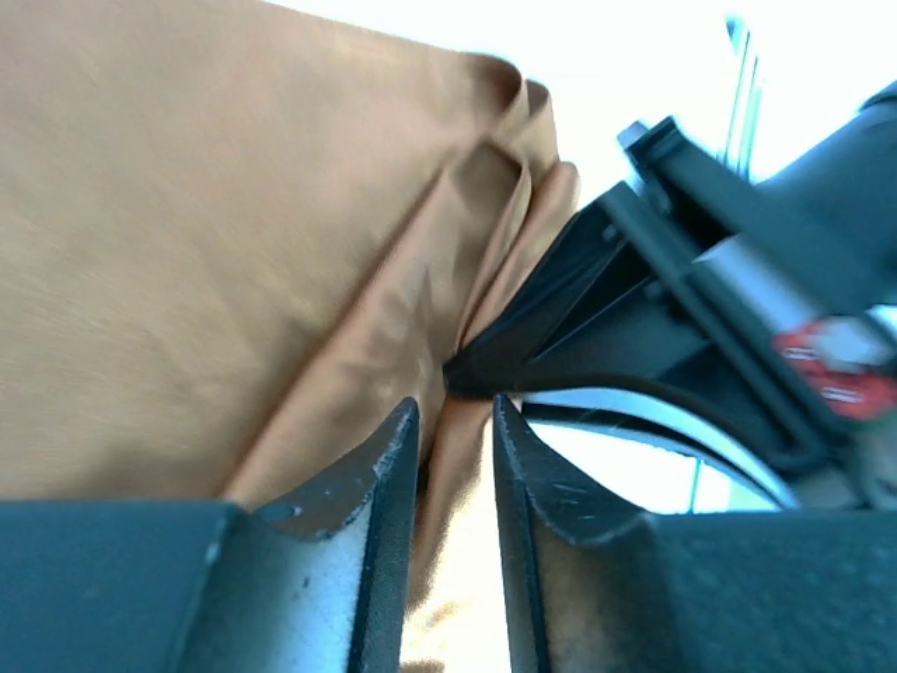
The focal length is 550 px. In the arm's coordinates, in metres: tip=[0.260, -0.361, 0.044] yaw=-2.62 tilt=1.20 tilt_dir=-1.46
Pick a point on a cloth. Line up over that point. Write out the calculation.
Cloth: pixel (269, 206)
Spot straight below the gripper: (450, 407)
Gap right in the picture ≈ -0.037 m
Gap up in the picture ≈ 0.057 m
Picture right, in the arm's axes = (cos(yaw), sin(yaw)) = (cos(-2.62), sin(-2.62)) = (-0.867, -0.498)
Picture up, in the arm's axes = (-sin(yaw), cos(yaw)) = (0.498, -0.867)
Move = gap right * picture right + gap up * picture up = -0.037 * (-0.867, -0.498) + 0.057 * (0.498, -0.867) = (0.060, -0.031) m
New position = tip + move = (0.260, -0.361) + (0.060, -0.031) = (0.320, -0.392) m
Length of the move = sqrt(0.060^2 + (-0.031)^2) = 0.068 m
Already lined up (within 0.02 m)? 0.068 >= 0.02, so no
